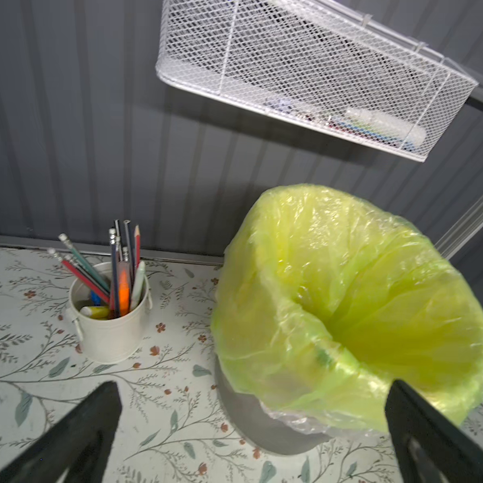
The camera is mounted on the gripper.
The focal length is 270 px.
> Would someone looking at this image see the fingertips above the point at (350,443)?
yes
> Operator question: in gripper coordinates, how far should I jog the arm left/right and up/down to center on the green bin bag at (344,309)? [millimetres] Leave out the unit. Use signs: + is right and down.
[+142, +186]
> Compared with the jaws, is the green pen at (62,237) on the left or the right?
left
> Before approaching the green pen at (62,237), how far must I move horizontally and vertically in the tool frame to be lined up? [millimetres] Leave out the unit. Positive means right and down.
[-234, +59]
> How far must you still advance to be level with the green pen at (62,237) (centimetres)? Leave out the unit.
23.8
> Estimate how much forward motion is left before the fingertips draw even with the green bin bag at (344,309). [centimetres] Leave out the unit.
26.2
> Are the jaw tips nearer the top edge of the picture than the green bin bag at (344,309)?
no
